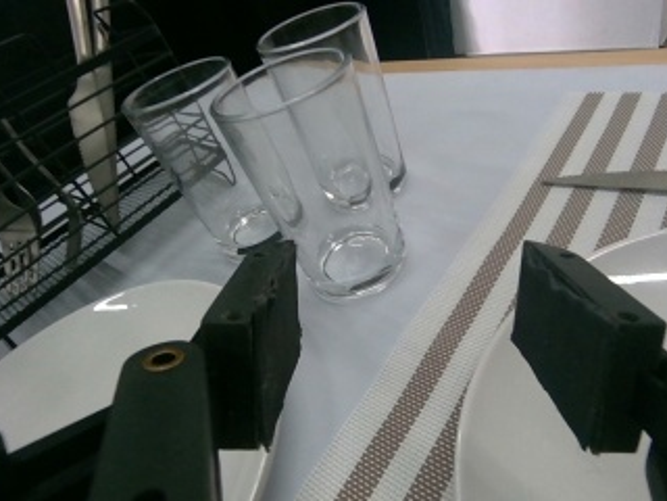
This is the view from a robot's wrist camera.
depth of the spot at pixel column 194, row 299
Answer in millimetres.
256 millimetres
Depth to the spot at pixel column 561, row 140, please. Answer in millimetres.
272 millimetres
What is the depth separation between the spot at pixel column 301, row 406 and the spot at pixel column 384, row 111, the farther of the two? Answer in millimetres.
63 millimetres
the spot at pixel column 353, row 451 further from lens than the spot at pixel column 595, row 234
no
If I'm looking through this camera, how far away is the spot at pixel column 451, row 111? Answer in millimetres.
349 millimetres
